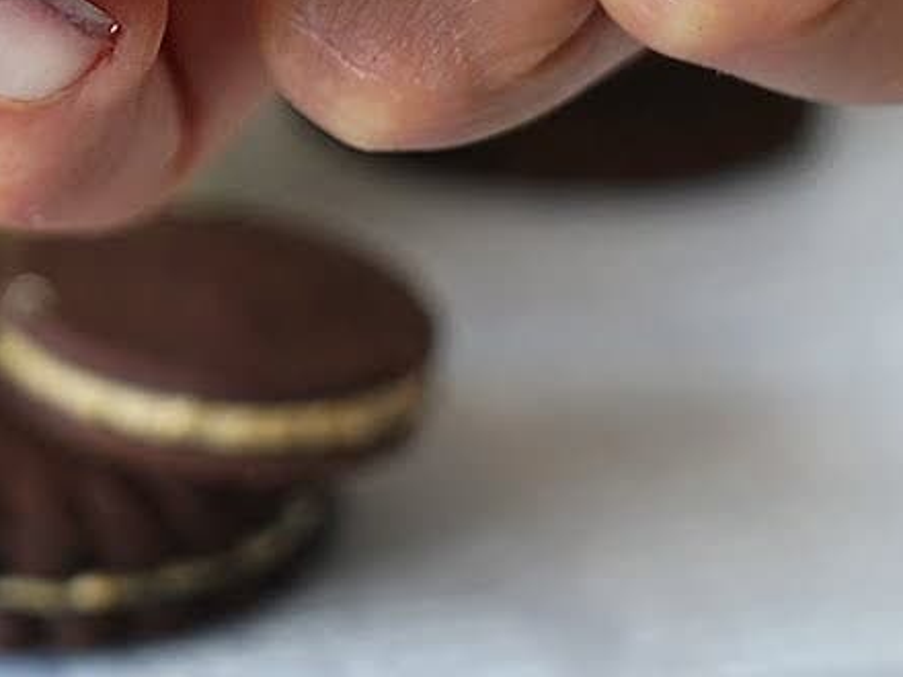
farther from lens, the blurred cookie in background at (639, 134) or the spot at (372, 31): The blurred cookie in background at (639, 134)
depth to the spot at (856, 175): 21.5 in
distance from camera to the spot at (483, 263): 20.6 in
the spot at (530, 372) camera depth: 19.4 in
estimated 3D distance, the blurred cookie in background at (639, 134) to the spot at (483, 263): 1.2 in
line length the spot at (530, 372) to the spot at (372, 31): 4.4 in
